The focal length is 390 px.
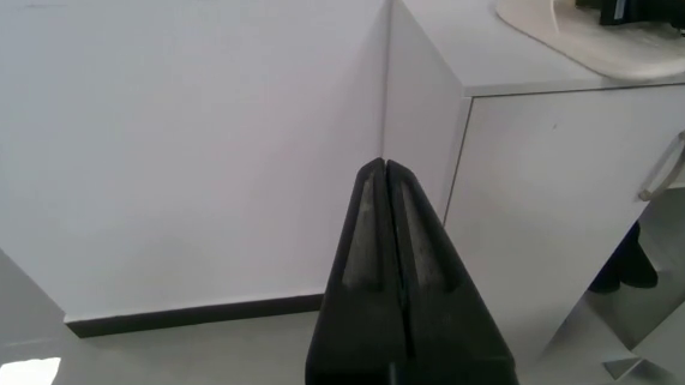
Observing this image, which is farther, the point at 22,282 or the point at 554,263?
the point at 22,282

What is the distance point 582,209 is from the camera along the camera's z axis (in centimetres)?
36.2

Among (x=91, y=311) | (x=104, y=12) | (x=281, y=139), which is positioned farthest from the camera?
(x=91, y=311)

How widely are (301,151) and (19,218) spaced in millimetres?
435

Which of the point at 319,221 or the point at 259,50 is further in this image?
the point at 319,221

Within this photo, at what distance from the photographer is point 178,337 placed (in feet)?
2.62

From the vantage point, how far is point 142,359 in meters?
0.77

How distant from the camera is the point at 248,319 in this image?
82.6cm

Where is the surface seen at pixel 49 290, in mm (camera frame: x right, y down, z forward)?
(-526, 177, 714)

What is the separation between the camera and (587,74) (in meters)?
0.27

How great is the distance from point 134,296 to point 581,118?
78.0 centimetres

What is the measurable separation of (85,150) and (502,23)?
51.6 cm

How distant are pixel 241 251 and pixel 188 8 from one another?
407 millimetres

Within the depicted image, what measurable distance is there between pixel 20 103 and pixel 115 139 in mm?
102

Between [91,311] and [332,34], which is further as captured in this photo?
[91,311]

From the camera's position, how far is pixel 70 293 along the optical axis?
2.388ft

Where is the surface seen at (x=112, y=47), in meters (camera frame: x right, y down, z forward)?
(-0.250, -0.158, 0.428)

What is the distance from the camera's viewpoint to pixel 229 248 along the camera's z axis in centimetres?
68.2

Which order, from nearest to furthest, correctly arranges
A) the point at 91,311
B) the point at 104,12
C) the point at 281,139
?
the point at 104,12
the point at 281,139
the point at 91,311

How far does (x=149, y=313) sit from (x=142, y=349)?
7.4 cm

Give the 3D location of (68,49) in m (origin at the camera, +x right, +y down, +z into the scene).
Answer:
(-0.294, -0.154, 0.425)

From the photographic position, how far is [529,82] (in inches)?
10.46

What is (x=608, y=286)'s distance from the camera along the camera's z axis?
53.3 centimetres
